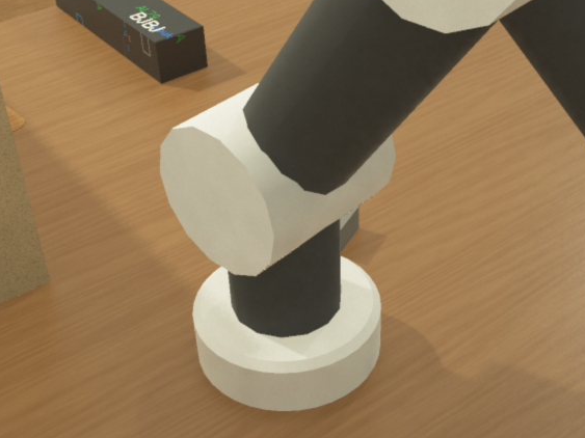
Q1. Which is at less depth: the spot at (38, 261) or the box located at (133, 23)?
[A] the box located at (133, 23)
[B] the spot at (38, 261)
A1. [B]

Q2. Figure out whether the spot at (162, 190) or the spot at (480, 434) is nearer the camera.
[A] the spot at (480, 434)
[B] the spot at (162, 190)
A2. [A]

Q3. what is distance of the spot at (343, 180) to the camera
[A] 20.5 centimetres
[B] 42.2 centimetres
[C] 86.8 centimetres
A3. [B]

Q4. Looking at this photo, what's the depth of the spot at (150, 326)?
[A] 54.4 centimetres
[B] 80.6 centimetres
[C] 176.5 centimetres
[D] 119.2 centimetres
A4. [A]

